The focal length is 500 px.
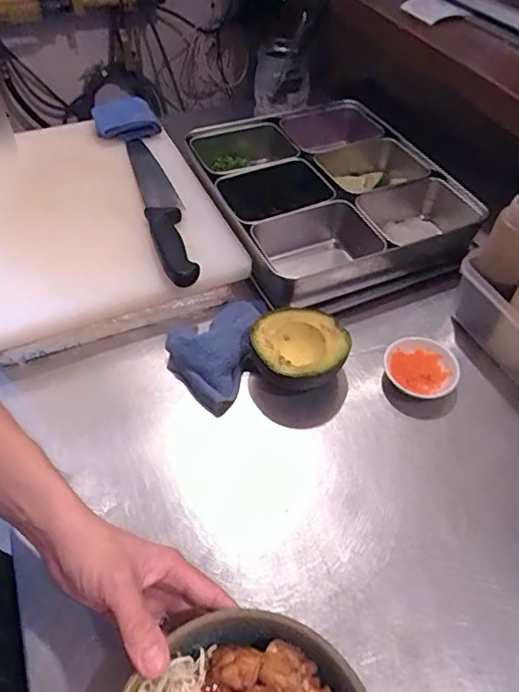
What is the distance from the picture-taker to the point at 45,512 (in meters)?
0.34

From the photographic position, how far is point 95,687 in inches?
13.79

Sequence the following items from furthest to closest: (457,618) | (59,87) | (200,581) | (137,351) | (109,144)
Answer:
(59,87)
(109,144)
(137,351)
(457,618)
(200,581)

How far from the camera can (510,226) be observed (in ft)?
1.53

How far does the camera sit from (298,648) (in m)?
0.32

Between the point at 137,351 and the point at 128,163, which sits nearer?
the point at 137,351

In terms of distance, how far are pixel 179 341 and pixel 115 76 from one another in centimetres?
94.2

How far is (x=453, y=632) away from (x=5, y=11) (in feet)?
4.11

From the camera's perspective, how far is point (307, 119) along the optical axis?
799 millimetres

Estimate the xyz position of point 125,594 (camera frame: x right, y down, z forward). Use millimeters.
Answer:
(-80, 149, 301)

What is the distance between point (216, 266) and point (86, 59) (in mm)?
902

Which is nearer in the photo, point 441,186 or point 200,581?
point 200,581

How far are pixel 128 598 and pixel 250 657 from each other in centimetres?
8.6

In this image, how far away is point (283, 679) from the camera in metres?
0.30

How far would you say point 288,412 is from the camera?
490 millimetres

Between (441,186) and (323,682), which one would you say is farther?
(441,186)

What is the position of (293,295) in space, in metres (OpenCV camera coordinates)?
(0.037, -0.055, 0.551)

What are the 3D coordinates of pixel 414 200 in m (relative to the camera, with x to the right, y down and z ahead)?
(0.212, -0.200, 0.692)

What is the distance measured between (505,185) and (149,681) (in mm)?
746

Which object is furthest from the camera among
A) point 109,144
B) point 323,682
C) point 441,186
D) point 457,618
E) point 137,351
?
point 109,144

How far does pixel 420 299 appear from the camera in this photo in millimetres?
602

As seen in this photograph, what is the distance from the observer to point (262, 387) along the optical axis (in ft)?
1.69

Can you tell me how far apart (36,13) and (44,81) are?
0.17 metres
